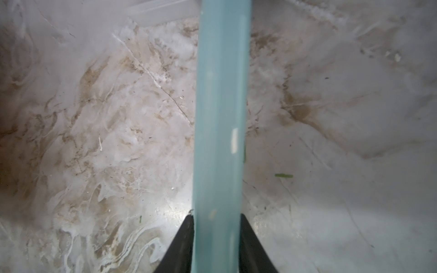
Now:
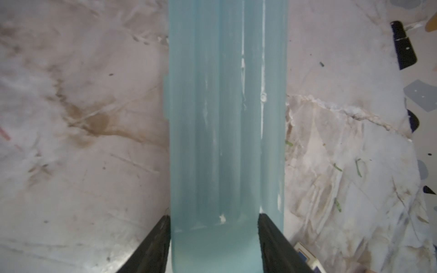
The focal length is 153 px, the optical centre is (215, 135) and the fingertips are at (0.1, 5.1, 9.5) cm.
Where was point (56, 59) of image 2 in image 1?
[293, 60]
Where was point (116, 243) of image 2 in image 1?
[274, 201]
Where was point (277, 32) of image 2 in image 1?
out of view
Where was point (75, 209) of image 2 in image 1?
[260, 163]
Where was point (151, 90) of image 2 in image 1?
[355, 98]
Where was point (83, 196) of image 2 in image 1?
[269, 157]
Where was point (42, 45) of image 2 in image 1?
[288, 49]
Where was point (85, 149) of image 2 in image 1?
[284, 127]
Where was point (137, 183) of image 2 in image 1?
[309, 168]
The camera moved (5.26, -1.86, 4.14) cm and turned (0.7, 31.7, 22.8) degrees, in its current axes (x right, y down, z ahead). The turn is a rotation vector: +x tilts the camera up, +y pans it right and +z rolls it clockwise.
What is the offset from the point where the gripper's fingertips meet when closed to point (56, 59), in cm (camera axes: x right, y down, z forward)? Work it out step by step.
Same point in image 1: (293, 60)
Lens distortion: small
Corrected for the turn = (293, 60) rotated by (-0.7, -31.7, -22.8) degrees = (173, 60)
Shift in x = 173 - 56 = 117 px
Pixels from centre = 173 - 215 = -42 px
Depth = (focal length * move right - pixels from centre * move ahead) / shift = (153 * 5.26 - (-42) * 4.14) / 117 = (804.78 - (-173.88)) / 117 = 978.66 / 117 = 8.4 cm
Right of the camera ~ -8.7 cm
Down from the camera ~ -3.9 cm
From the fingertips = (right, down, depth) - fingertips = (-8.7, -3.9, 8.4) - (0.1, 5.1, 9.5) = (-8.8, -9.0, -1.1) cm
Between the fingers? no
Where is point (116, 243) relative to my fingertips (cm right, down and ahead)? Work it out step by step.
Same point in image 1: (274, 201)
Lens distortion: small
Corrected for the turn = (274, 201) rotated by (-0.7, -31.7, -22.8) degrees = (208, 188)
Shift in x = 208 - 116 = 92 px
Pixels from centre = 208 - 215 = -7 px
Depth = (focal length * move right - pixels from centre * move ahead) / shift = (153 * 5.26 - (-7) * 4.14) / 92 = (804.78 - (-28.98)) / 92 = 833.76 / 92 = 9.1 cm
Right of the camera ~ -5.9 cm
Down from the camera ~ 6.0 cm
From the fingertips = (right, down, depth) - fingertips = (-5.9, 6.0, 9.1) - (0.1, 5.1, 9.5) = (-6.0, 0.9, -0.4) cm
Between the fingers? no
